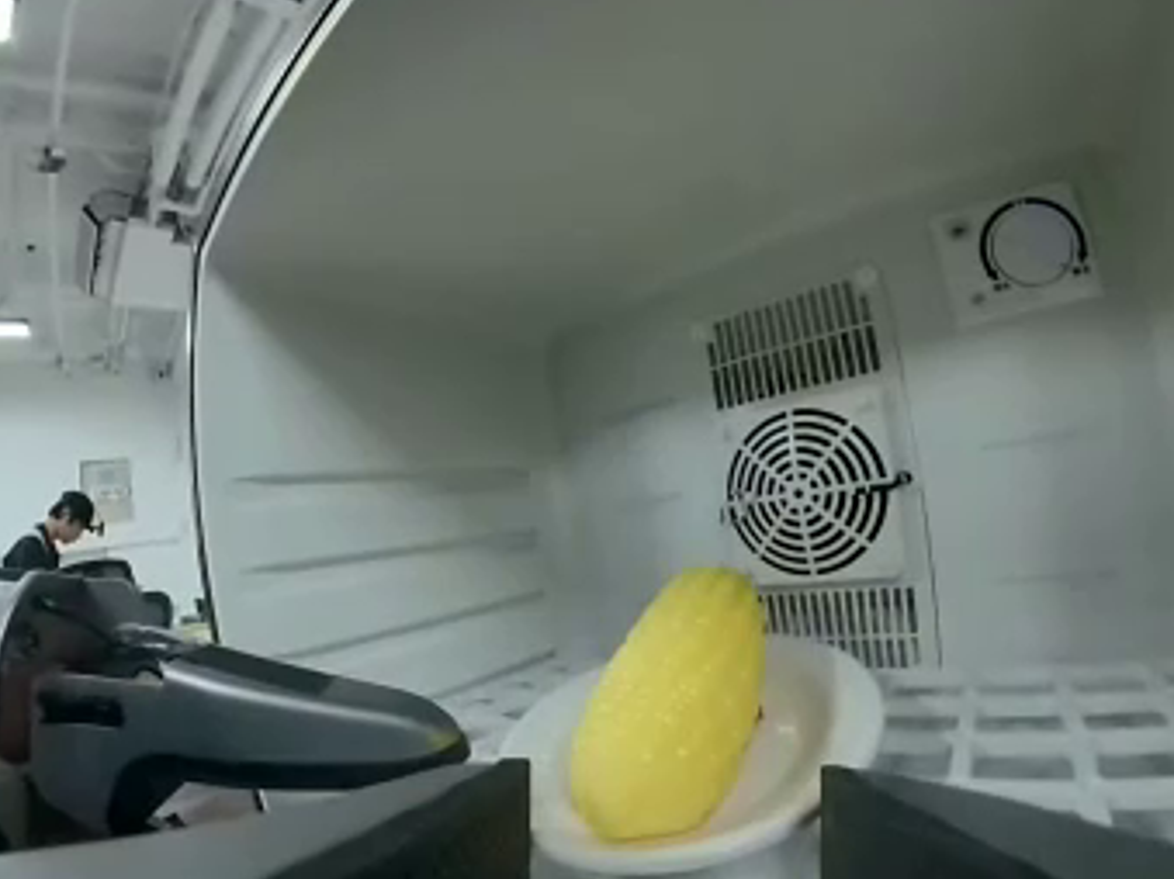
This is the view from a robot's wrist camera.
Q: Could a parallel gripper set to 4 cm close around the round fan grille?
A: Nope.
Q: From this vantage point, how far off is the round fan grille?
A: 24.7 cm.
